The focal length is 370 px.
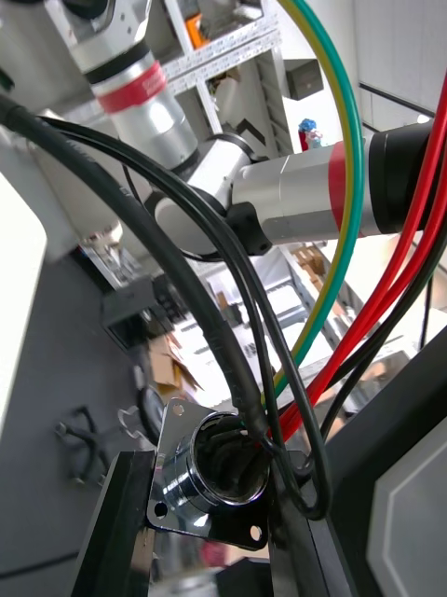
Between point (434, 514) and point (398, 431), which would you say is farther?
point (398, 431)

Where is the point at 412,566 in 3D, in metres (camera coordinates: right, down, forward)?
(0.068, 0.096, 0.129)

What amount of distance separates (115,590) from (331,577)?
37 millimetres

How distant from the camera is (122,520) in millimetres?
73

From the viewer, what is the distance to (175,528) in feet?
0.275

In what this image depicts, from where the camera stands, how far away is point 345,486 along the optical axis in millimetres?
159

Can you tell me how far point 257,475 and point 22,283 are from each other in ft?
2.073

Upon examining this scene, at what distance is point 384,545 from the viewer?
137mm

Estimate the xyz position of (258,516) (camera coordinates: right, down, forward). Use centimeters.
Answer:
(0.9, 5.4, 8.9)

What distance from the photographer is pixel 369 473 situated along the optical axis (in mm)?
157

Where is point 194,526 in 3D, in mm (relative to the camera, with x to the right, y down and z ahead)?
(-6, 54, 86)

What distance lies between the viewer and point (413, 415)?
0.517 feet

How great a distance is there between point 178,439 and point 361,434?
0.111 metres

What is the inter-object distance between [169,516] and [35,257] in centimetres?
70.5

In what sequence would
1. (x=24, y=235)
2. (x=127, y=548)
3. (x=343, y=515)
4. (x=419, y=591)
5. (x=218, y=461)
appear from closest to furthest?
1. (x=127, y=548)
2. (x=218, y=461)
3. (x=419, y=591)
4. (x=343, y=515)
5. (x=24, y=235)

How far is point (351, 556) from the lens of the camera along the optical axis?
5.91 inches

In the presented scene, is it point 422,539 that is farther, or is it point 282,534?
point 422,539

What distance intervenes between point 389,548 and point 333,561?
0.304 feet

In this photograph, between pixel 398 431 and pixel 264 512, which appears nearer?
pixel 264 512

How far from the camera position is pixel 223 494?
0.274 ft

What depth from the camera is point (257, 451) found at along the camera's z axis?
0.283 feet

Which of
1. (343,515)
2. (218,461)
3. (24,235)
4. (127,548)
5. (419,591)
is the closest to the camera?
(127,548)
